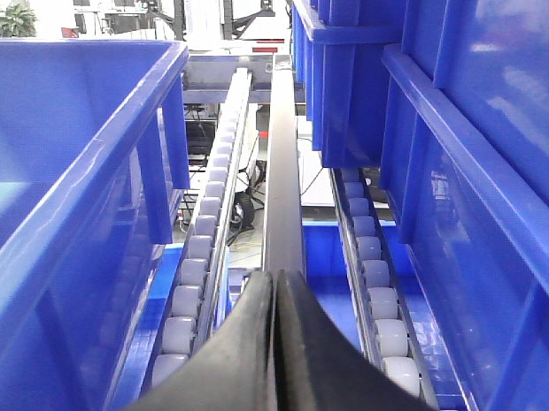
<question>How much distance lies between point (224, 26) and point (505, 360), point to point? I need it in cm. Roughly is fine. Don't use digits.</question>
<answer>Two hundred three centimetres</answer>
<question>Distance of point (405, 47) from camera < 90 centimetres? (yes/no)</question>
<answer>Yes</answer>
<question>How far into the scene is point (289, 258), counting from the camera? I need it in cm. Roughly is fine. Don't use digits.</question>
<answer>Thirty-eight centimetres</answer>
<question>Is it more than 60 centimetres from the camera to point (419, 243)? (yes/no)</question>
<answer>No</answer>
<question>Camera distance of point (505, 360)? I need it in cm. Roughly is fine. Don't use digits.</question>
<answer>Twenty-three centimetres</answer>
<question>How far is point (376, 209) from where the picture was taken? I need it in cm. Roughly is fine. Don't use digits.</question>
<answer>Fifty-three centimetres</answer>
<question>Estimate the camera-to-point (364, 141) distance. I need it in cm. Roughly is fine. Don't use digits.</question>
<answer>Fifty-two centimetres</answer>
